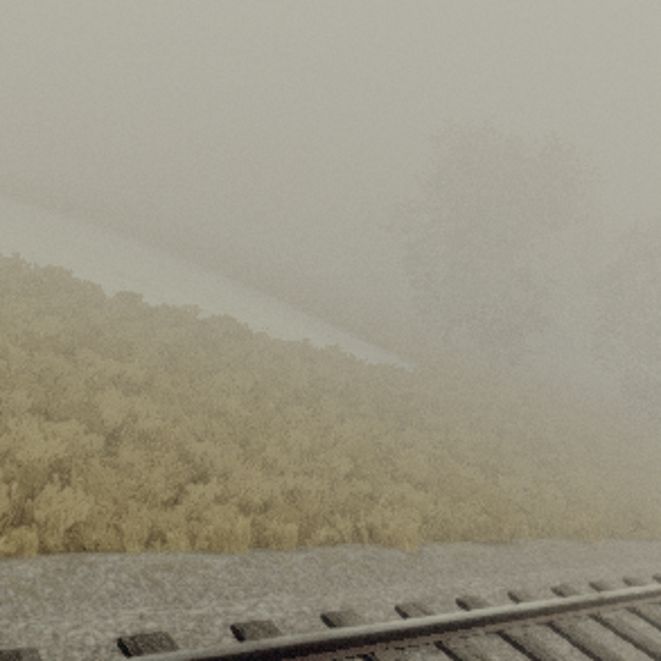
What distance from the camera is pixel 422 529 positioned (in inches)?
443

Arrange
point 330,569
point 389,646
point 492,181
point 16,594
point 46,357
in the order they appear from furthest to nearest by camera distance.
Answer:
point 492,181, point 46,357, point 330,569, point 389,646, point 16,594

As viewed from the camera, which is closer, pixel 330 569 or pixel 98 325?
pixel 330 569

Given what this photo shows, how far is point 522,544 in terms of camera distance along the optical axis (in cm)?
1288

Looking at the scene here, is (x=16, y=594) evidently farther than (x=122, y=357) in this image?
No

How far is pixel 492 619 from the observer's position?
8.35m

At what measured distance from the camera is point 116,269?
1244 inches

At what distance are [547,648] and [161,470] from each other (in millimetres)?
4669

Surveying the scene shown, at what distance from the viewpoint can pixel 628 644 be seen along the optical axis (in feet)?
31.6

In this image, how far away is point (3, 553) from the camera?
6.63m

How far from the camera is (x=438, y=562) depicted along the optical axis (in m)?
10.2

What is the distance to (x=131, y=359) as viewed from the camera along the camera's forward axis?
1440 centimetres

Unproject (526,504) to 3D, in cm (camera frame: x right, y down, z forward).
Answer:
(366, 315, 1529)

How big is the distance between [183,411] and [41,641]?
8126mm

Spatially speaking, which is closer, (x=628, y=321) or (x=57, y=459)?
(x=57, y=459)

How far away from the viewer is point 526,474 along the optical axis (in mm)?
18706

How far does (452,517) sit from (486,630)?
4.58 m

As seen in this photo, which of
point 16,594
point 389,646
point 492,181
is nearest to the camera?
point 16,594

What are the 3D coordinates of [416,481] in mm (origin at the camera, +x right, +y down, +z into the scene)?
(1446, 2564, 13959)

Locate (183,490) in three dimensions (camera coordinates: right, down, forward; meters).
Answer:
(-2.04, 2.09, 10.22)

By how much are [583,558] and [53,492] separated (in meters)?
8.76

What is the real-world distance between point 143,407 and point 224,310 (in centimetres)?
1962
